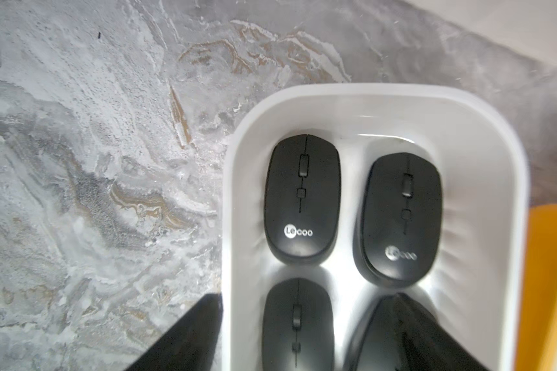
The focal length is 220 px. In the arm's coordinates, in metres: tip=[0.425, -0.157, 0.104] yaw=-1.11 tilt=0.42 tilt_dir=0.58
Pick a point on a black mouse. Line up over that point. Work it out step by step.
Black mouse: pixel (373, 346)
Going straight down, the gripper lands at: (312, 257)
Error right in the picture ≈ 0.046 m
Error up in the picture ≈ -0.069 m
Picture right, in the arm's axes = (cos(yaw), sin(yaw)) = (cos(-1.11), sin(-1.11)) = (0.445, -0.896)
Picture up, in the arm's axes = (-sin(yaw), cos(yaw)) = (0.896, 0.445)
Move = error right * picture right + error up * picture up = 0.046 * (0.445, -0.896) + (-0.069) * (0.896, 0.445) = (-0.041, -0.072) m
Target = tip + move = (0.425, -0.157) + (-0.041, -0.072) = (0.384, -0.229) m
Length of the move = sqrt((-0.041)^2 + (-0.072)^2) = 0.083 m
Lined up to begin with (within 0.02 m)? 0.083 >= 0.02, so no
